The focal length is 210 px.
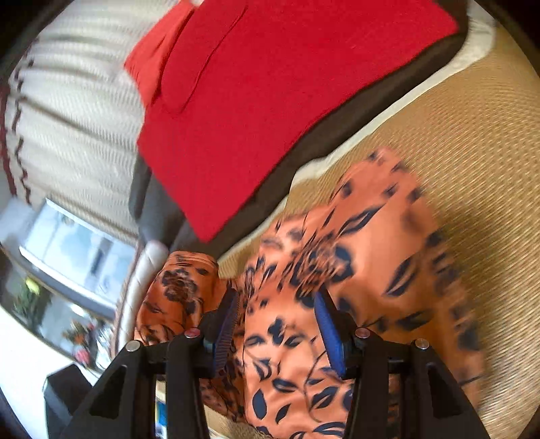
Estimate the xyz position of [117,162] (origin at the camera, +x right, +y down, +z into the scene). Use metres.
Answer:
(-0.766, -0.366, 0.773)

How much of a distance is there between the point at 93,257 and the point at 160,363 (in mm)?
1592

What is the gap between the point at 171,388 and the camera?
0.154 ft

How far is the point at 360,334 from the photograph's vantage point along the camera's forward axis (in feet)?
0.249

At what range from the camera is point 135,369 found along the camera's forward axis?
0.052 meters

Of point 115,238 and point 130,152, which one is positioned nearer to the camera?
point 130,152

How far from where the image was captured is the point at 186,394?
0.151 ft

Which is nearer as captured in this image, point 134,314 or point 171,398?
point 171,398

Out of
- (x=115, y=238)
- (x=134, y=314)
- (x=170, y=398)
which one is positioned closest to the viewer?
(x=170, y=398)

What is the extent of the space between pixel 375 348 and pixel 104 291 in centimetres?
159.1

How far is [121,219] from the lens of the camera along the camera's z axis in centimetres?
109.5

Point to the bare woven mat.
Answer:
[473, 142]

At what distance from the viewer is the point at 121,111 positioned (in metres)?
0.578

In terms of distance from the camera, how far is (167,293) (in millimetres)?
253

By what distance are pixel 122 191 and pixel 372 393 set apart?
1271mm

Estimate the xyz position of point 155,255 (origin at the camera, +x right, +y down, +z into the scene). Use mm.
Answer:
(-441, 74, 697)

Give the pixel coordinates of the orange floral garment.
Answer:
[371,236]

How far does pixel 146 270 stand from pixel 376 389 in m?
0.769

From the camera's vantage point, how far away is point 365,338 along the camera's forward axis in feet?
0.239
